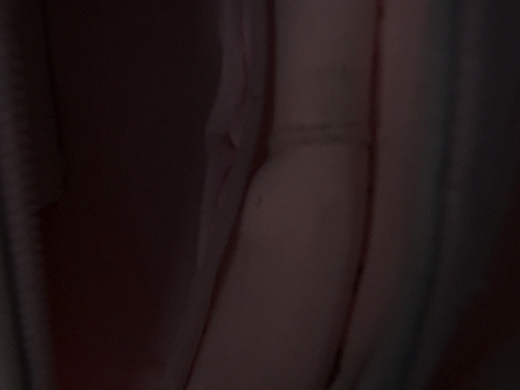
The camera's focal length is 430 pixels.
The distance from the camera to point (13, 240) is 6 centimeters.
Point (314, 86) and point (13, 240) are 5 centimeters apart.
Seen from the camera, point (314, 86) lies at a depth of 7 centimeters.
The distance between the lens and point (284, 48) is 7 centimeters.
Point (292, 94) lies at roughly 7 centimeters from the camera.
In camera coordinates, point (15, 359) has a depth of 6 centimeters.
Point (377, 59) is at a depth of 6 centimeters.
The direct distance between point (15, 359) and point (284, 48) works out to 6 centimeters.
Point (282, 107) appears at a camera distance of 7 centimeters.
